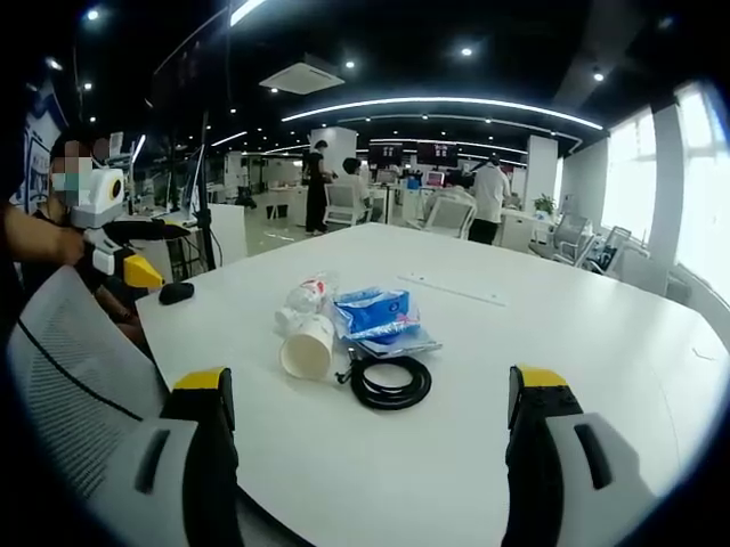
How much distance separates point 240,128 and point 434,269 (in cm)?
601.6

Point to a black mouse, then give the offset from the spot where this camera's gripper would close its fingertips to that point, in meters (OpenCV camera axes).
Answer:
[176, 292], offset (-0.460, -0.004, 0.298)

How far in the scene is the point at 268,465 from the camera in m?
0.166

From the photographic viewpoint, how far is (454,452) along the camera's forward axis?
191 millimetres

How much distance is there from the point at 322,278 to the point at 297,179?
17.416 ft

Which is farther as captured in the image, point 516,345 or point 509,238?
point 509,238

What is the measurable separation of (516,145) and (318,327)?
250.68 inches

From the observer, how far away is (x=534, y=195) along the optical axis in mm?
4238

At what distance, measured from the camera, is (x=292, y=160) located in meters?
5.042

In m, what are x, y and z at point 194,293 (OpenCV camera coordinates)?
(-0.427, 0.057, 0.474)

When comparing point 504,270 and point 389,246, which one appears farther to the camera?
point 389,246

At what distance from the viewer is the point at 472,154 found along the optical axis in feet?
16.375

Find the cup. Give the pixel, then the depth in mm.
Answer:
(308, 345), 280 mm

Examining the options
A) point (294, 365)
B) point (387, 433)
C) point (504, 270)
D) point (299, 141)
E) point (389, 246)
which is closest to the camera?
point (387, 433)

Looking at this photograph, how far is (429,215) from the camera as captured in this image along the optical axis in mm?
2080

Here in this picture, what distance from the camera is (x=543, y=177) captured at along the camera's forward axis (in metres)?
4.007

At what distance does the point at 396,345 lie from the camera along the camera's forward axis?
34.1 centimetres

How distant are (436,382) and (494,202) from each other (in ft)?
8.887

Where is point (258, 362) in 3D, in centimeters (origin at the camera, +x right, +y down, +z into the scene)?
(-16.3, 13.7, 30.9)
